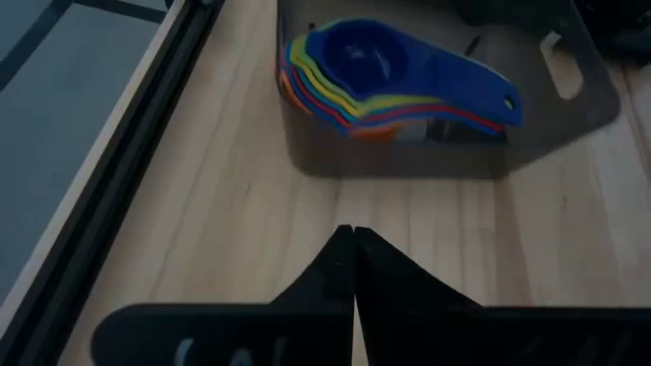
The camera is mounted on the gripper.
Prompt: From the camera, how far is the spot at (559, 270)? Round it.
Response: Around 23 cm.

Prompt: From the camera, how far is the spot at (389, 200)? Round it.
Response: Around 23 cm.

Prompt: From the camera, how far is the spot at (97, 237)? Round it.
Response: Around 19 cm.

